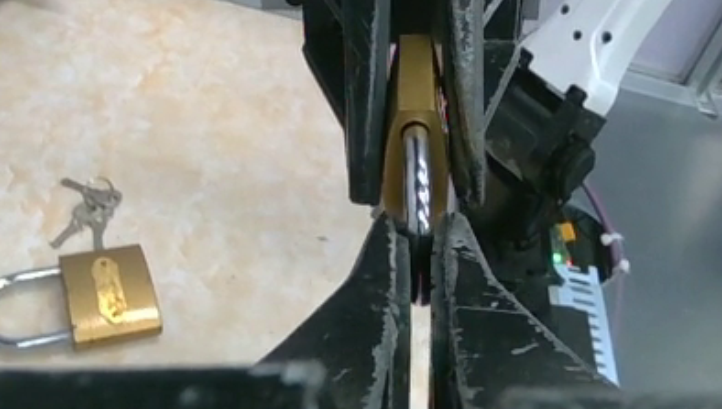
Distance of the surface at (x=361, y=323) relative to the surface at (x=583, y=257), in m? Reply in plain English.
From the surface at (x=583, y=257) to the surface at (x=361, y=323) it is 0.566 metres.
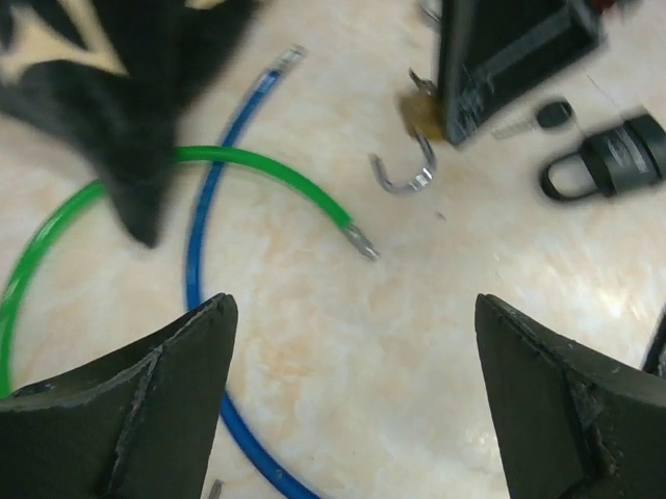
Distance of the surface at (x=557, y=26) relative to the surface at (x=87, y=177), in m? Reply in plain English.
From the surface at (x=87, y=177) to the surface at (x=557, y=26) it is 0.403 metres.
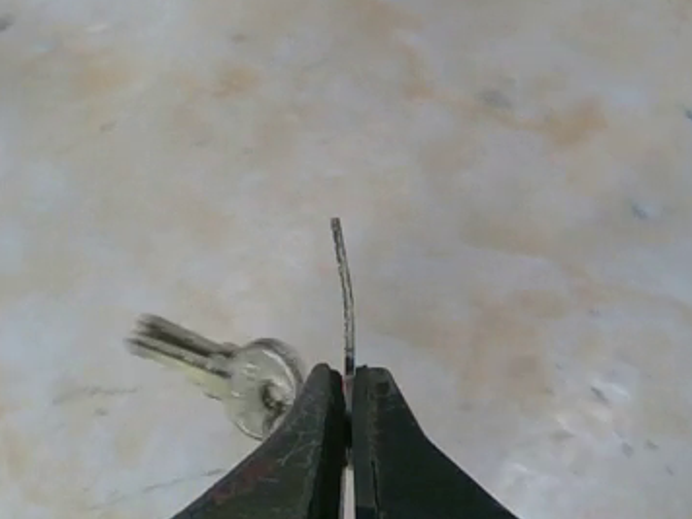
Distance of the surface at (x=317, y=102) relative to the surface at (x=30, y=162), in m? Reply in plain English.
From the surface at (x=30, y=162) to the surface at (x=317, y=102) it is 0.103 metres.
